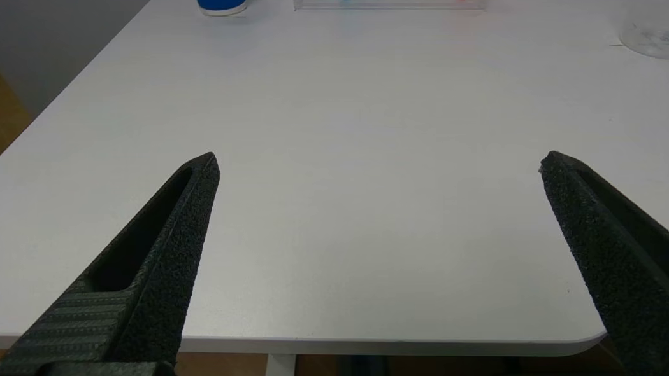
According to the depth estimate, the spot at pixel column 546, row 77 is 389 mm from the camera.
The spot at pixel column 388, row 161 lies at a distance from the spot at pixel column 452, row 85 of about 125 mm.
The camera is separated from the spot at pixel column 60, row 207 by 298 mm.
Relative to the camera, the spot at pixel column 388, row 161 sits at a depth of 316 mm.
